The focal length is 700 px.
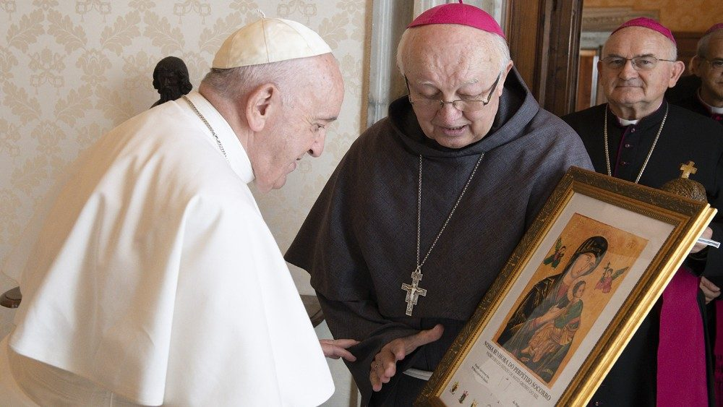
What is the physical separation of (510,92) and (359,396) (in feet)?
6.72

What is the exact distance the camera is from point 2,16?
11.8 ft

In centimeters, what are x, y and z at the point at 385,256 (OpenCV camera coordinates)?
(8, 17, 229)

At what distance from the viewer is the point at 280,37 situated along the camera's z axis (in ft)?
5.98

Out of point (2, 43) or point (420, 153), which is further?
point (2, 43)

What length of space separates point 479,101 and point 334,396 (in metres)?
2.20

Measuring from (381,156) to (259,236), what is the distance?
0.94 m

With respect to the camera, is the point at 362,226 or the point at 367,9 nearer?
the point at 362,226

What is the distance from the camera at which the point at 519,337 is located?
1.71 m

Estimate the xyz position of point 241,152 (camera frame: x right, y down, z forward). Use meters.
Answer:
(-0.31, -0.13, 1.80)

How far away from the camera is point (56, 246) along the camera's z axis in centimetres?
161

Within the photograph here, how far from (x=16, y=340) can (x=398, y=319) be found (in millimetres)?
1155

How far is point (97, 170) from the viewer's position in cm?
164

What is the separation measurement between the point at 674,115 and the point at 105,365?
2442mm

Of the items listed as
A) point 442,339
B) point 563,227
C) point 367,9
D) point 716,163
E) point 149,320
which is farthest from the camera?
point 367,9

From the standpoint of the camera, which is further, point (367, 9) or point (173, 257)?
point (367, 9)

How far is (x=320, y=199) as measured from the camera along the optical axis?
263 cm

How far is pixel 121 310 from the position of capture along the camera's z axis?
1484mm

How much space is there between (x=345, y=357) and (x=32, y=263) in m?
1.01

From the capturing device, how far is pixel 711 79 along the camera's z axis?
3283mm

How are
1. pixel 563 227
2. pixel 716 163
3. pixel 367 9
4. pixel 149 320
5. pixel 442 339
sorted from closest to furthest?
pixel 149 320 < pixel 563 227 < pixel 442 339 < pixel 716 163 < pixel 367 9

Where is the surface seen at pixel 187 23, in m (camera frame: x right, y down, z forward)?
(-0.87, -0.90, 3.51)

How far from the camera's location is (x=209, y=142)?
1.68 metres
